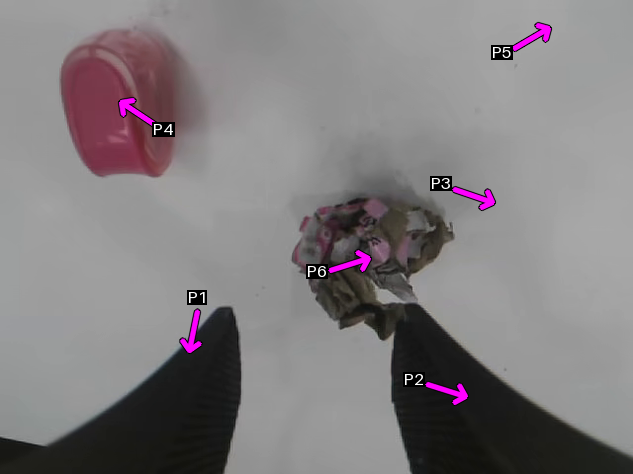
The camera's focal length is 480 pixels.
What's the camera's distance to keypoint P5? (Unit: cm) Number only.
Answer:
14.8
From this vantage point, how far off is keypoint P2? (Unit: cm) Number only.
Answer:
7.8
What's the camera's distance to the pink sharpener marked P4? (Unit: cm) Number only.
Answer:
12.0
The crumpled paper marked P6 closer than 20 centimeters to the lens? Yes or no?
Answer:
yes
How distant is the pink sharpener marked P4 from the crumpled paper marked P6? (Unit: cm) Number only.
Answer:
8.6
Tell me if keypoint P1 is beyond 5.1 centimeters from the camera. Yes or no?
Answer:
yes
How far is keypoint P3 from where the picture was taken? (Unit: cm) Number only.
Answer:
16.9
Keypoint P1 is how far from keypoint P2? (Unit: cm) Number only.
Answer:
5.1
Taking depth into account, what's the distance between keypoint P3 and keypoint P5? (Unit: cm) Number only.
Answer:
5.7
